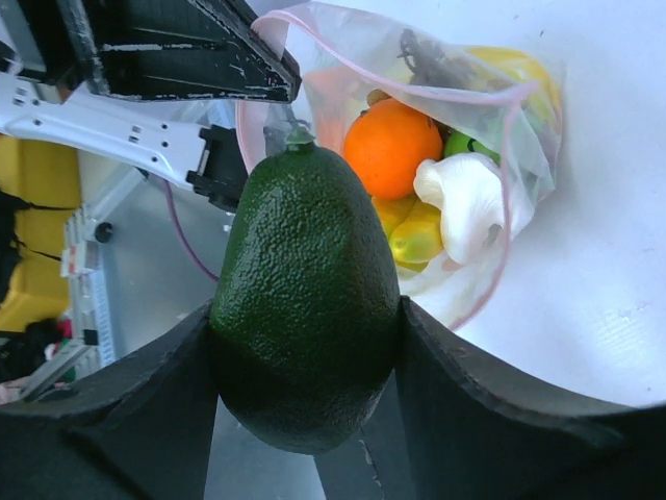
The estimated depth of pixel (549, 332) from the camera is 38.0 centimeters.
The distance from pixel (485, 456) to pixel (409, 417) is 5.5 centimeters.
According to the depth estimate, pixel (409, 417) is 12.1 centimeters from the camera.
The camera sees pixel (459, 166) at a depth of 29.7 centimeters.
